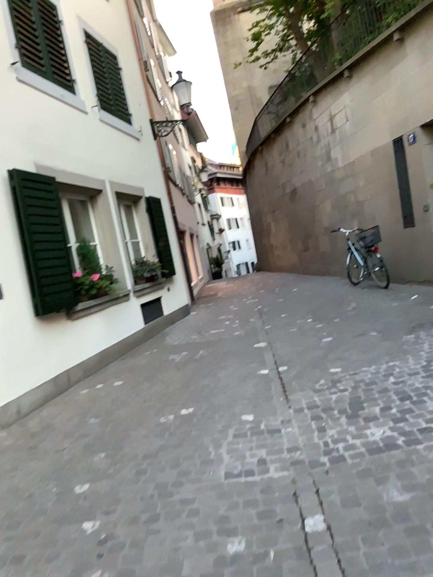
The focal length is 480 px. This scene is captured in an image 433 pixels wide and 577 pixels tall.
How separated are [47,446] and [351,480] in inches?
91.1

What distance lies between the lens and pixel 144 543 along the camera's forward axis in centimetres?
224

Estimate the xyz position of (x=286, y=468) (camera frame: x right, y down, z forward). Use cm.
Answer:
(41, 107, 276)

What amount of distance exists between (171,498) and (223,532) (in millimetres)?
473

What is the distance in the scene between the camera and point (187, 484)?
275cm

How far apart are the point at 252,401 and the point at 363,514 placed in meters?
1.85

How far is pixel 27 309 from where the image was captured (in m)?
4.83

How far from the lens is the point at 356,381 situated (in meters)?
3.94

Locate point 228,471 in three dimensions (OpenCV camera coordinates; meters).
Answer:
(0.07, 1.12, 2.85)

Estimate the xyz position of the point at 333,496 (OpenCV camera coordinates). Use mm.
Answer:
(589, 1064, 2389)

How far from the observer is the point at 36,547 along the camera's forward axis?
7.75 ft

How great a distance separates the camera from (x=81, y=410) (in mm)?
4375

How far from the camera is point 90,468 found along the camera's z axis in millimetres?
3148

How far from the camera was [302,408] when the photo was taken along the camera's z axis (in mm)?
3641

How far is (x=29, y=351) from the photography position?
15.6ft
